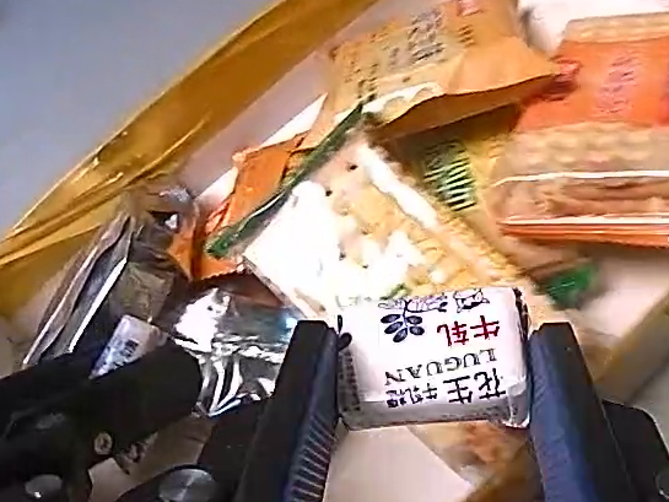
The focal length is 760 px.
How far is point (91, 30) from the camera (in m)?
2.209
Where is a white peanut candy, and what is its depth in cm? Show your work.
Location: (433, 359)
Edges: (435, 295), (436, 424)
Size in pixels = sqrt((436 - 435)**2 + (424 - 295)**2) = 129 px
Real size ~ 2.1 cm
Distance = focal length * real size / size in pixels = 760 * 2.1 / 129 = 12.4 cm
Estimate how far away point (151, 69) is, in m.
1.913
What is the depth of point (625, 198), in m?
0.188
